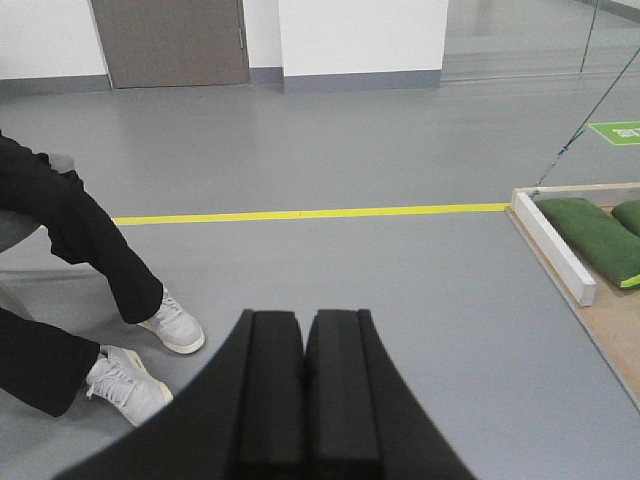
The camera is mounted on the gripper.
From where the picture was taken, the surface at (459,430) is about 1.08 m away.
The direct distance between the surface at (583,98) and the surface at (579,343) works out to 1.96 m.
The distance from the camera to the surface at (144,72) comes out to 3.26 m.
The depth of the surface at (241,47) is 3.16 m.
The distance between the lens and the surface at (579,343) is 1.26 m.
